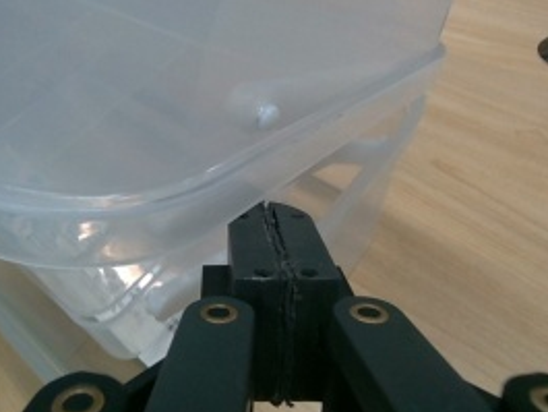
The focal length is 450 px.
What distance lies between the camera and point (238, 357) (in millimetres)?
64

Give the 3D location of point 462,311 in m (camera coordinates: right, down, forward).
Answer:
(0.097, 0.055, 0.243)

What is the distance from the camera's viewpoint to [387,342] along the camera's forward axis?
0.227 ft

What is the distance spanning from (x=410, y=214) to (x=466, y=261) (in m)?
0.04

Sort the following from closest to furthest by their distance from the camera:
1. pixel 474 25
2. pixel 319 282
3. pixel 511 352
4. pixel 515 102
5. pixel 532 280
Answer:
pixel 319 282, pixel 511 352, pixel 532 280, pixel 515 102, pixel 474 25

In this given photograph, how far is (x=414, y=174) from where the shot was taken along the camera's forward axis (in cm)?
29.9

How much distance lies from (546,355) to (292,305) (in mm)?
200

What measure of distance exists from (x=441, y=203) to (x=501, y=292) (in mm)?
62

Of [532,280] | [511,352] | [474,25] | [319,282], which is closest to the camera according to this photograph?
[319,282]

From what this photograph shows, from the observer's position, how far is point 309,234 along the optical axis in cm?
10.6

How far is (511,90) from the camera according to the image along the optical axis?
0.34 meters

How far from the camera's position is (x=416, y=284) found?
0.25 metres

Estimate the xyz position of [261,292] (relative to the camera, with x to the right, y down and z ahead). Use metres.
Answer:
(-0.002, 0.016, 0.083)

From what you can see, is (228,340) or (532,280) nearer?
(228,340)

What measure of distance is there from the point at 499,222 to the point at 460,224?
2.2cm

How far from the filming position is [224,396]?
0.06 meters

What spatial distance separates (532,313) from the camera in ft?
0.79

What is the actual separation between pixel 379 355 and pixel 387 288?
0.632 feet

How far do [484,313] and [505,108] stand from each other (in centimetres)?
16.0

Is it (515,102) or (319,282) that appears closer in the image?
(319,282)

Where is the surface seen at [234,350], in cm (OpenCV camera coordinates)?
(-0.6, 2.1, 6.5)

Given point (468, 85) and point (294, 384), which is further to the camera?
point (468, 85)

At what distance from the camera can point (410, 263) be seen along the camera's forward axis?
261mm
